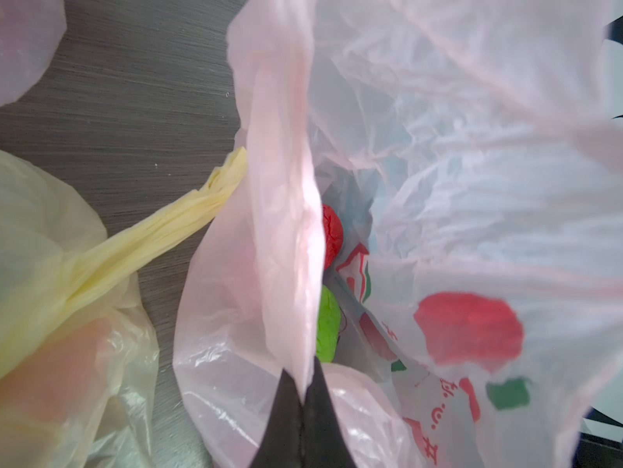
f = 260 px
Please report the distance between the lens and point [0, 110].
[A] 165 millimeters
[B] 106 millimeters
[A]
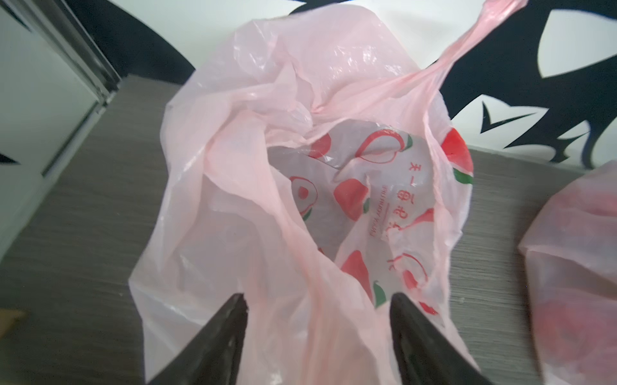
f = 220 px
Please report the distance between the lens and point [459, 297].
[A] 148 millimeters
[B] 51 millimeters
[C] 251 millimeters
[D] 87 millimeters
[C]
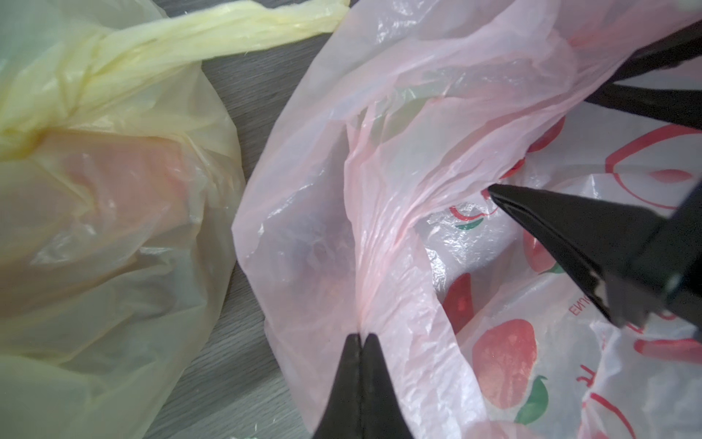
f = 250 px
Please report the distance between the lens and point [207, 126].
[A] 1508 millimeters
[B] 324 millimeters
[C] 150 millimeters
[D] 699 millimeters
[C]
